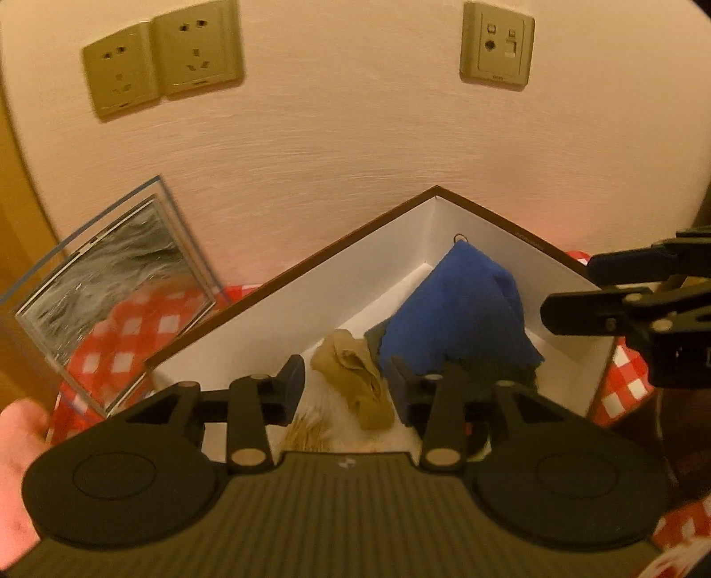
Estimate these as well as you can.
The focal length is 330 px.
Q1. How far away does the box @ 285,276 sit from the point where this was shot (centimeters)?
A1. 26.1 cm.

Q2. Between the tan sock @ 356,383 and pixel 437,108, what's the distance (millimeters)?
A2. 285 mm.

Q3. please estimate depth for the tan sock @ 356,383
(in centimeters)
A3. 29.5 cm.

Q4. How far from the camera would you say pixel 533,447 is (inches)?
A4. 2.1 in.

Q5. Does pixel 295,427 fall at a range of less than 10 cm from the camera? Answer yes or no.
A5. No.

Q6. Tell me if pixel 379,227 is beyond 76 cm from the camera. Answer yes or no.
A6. No.

